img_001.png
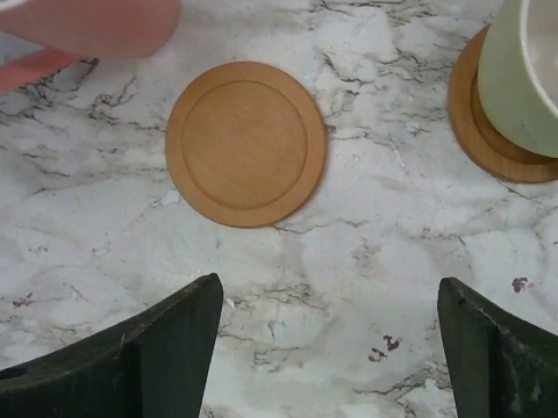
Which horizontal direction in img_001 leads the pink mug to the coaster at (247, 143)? Right
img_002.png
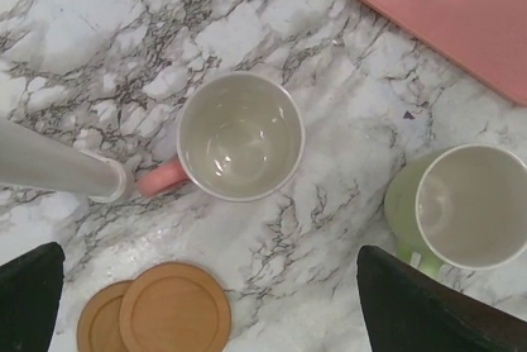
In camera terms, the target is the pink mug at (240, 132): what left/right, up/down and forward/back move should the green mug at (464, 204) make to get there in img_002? Left 6.9 inches / up 2.3 inches / forward 0.5 inches
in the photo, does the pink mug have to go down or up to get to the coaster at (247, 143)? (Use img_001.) Down
